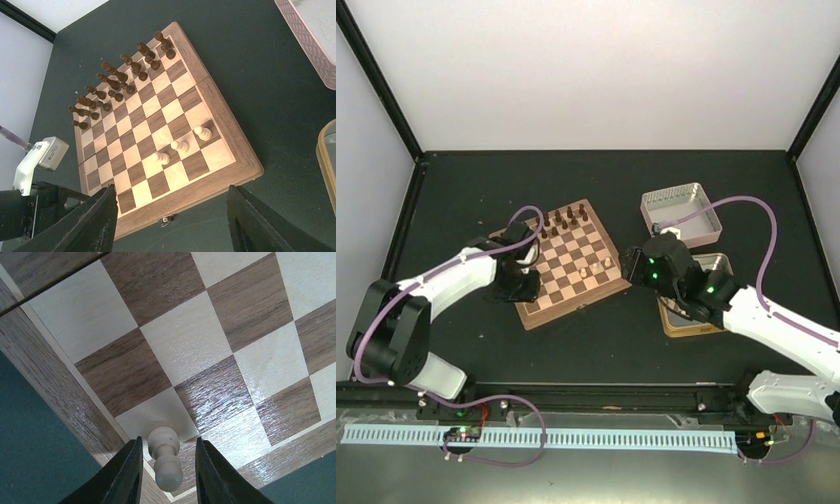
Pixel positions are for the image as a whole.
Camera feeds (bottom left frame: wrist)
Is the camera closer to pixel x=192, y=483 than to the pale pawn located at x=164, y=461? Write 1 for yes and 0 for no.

0

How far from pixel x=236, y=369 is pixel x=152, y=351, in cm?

About 4 cm, straight-line.

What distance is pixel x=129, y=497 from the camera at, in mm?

Estimated at 77 mm.

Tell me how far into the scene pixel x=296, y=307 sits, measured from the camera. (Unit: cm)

Estimated at 9 cm.

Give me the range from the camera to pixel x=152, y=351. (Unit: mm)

87 mm.

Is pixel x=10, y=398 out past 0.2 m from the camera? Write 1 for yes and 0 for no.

0

